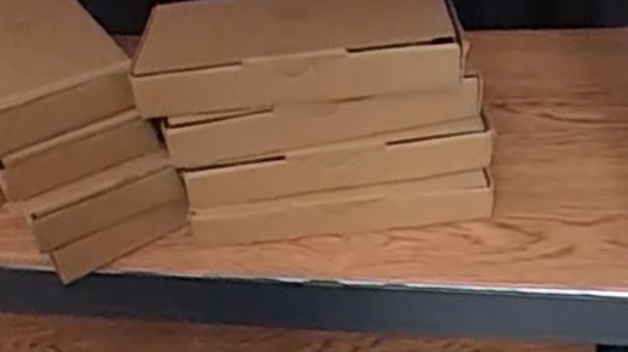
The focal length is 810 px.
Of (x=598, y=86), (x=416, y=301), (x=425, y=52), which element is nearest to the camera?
(x=425, y=52)

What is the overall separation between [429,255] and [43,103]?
26.8 centimetres

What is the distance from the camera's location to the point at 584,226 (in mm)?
544

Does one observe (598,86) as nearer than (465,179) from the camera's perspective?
No

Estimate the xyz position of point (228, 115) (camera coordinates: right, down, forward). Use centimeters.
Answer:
(-5.4, -3.8, 50.9)

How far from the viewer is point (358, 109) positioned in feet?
1.681

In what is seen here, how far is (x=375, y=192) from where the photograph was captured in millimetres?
549

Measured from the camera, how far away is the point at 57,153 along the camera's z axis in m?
0.513

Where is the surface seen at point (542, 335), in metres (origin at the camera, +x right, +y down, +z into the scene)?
(0.152, 0.106, 0.539)

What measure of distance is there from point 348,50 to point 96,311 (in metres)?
0.271

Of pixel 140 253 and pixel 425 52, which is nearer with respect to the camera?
pixel 425 52

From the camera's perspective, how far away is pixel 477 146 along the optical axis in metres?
0.537

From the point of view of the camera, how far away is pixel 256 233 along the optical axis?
22.10 inches

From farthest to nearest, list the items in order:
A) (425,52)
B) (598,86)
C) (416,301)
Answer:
1. (598,86)
2. (416,301)
3. (425,52)

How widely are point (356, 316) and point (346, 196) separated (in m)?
0.083

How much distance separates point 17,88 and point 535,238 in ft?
1.152

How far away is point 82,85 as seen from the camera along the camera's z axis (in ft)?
1.660

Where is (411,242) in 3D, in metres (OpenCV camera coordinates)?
(0.067, 0.046, 0.555)

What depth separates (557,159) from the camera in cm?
60.2

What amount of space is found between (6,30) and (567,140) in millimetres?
418

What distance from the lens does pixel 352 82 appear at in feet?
1.636

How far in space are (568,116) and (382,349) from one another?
0.410 meters
